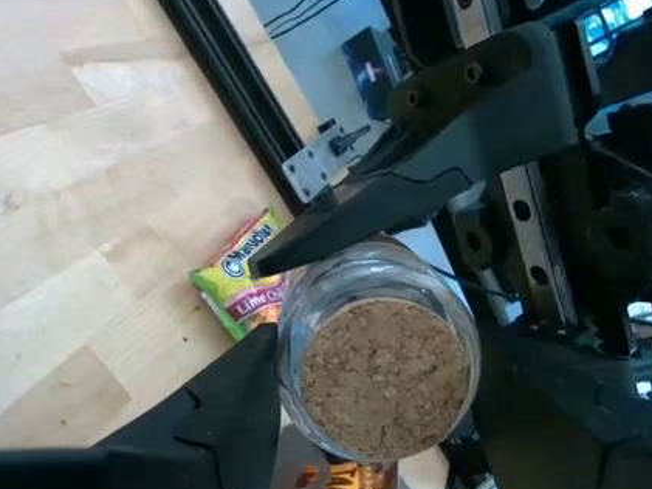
Input: What depth would a depth sensor at the camera report for point column 44, row 231? Answer in m. Round it.
Output: 0.32
Input: Which is the more distant of point column 36, row 426 and point column 206, row 426?
Output: point column 36, row 426
Input: How distant is point column 533, row 483 from point column 206, row 426? Answer in m. Round it.
Output: 0.05
Input: Which is closest to the camera between point column 10, row 78 and point column 160, row 186?
Output: point column 10, row 78
Input: How much larger is the depth of point column 3, row 85 than that of point column 533, row 483? Answer in m. Round it.
Output: 0.26
Input: What is the true 3D distance from point column 36, row 426 to point column 44, row 231? Answer in m. Round it.
Output: 0.12
Input: How far apart, point to point, are point column 3, row 85 and point column 10, row 78? Answer in m. Round it.
Output: 0.01
